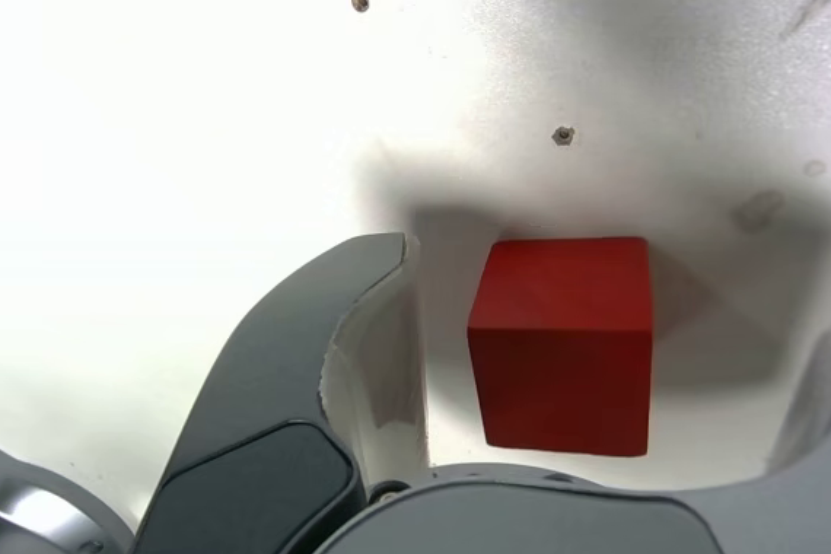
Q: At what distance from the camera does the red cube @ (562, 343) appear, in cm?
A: Roughly 11.9cm from the viewpoint.
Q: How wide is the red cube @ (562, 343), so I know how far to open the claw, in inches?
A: Around 1.5in across.
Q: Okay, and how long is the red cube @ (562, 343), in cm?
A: That's around 5.4cm.
